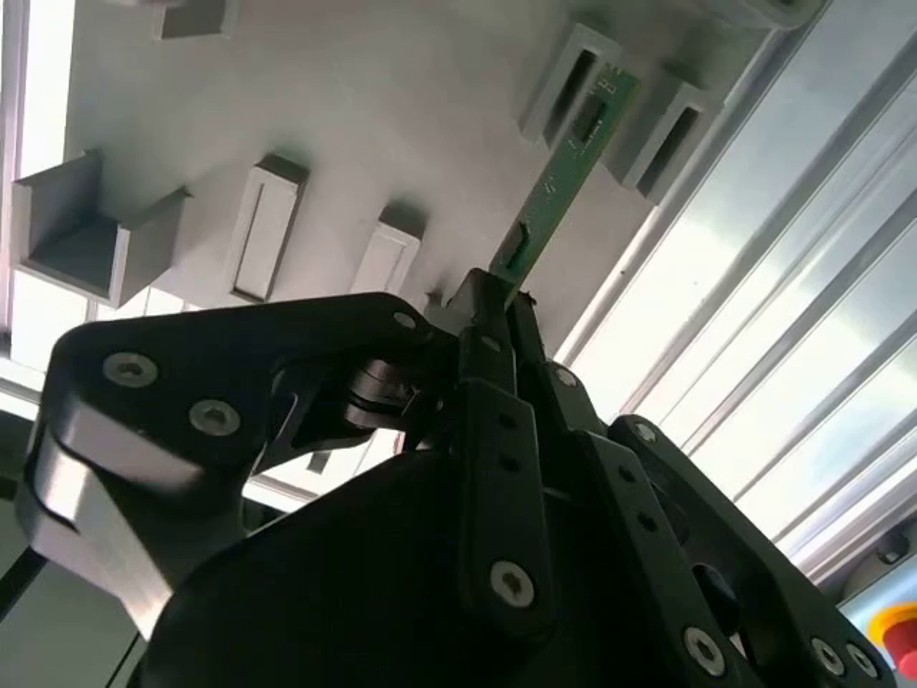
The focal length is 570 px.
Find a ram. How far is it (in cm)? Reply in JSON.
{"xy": [566, 164], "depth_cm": 15.5}
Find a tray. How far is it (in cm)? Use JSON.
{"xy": [374, 101], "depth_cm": 19.3}
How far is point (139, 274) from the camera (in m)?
0.204
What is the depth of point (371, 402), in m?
0.113
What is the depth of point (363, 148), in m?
0.202
